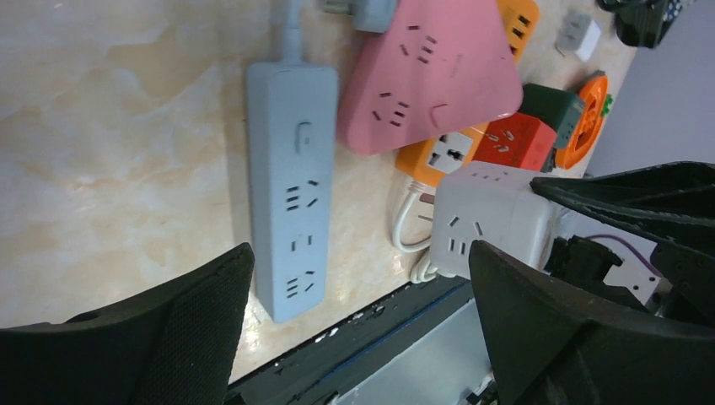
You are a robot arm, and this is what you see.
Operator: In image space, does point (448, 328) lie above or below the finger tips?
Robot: Below
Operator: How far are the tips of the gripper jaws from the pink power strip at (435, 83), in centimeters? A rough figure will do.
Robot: Approx. 13 cm
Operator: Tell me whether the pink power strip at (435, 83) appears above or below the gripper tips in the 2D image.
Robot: Above
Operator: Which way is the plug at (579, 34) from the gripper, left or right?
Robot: Right
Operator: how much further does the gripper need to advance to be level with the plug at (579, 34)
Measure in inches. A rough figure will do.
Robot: Approx. 13 in
